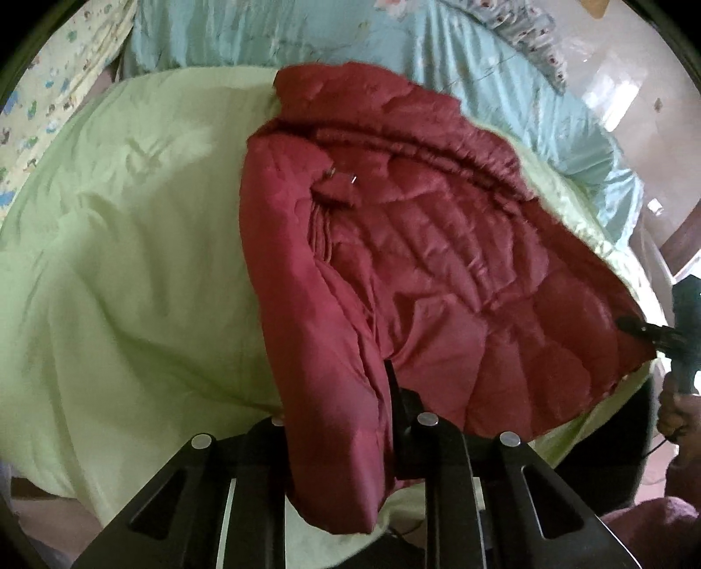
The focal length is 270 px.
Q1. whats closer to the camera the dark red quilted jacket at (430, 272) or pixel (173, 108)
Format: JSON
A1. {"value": "dark red quilted jacket at (430, 272)"}

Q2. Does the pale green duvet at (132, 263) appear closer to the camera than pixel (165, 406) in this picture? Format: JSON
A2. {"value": false}

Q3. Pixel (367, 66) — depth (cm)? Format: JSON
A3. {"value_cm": 31.7}

